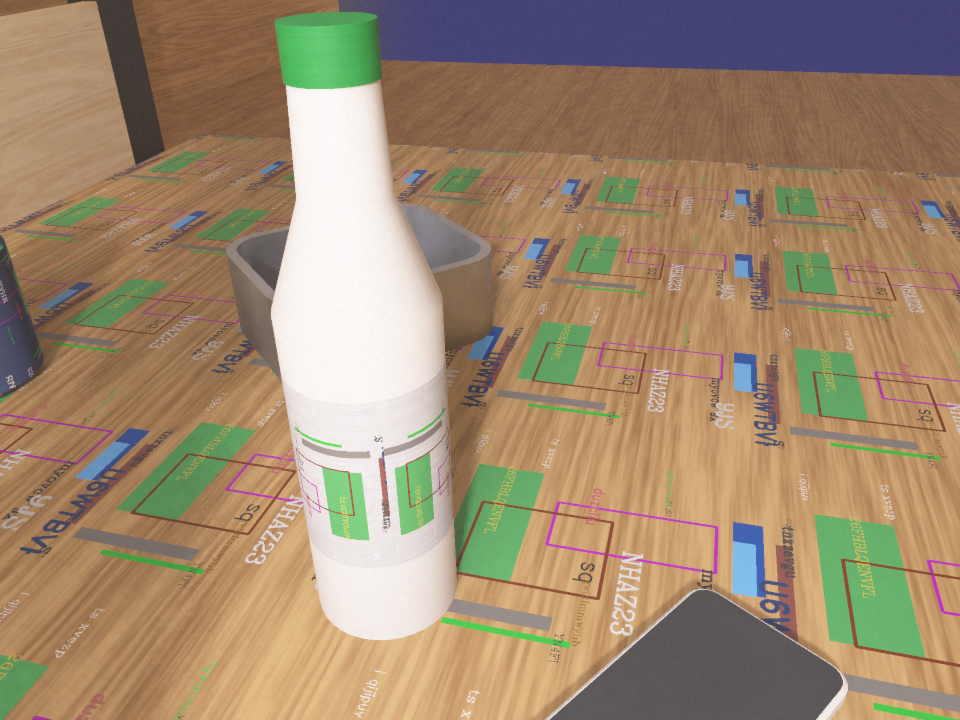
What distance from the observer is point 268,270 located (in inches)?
22.70

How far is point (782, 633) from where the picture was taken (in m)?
0.318

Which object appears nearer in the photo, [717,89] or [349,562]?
[349,562]

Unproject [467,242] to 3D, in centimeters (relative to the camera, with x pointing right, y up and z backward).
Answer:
(-0.9, 8.0, -55.4)

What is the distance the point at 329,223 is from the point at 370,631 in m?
0.170

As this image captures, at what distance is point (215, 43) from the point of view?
13.796 feet

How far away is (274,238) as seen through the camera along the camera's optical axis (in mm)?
569

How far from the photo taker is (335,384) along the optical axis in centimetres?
26.8

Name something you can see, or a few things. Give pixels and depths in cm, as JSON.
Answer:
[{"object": "bottle", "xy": [361, 346], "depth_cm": 26.1}]

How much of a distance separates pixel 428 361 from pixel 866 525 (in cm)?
23.7

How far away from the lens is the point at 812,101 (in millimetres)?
3706

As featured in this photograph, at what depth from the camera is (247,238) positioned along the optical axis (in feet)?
1.832

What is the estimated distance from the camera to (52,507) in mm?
406

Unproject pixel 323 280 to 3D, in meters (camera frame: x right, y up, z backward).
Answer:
(-0.050, 0.025, -0.257)

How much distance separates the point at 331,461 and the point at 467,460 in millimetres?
154

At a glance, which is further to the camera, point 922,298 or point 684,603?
point 922,298

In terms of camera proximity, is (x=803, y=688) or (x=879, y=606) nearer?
(x=803, y=688)
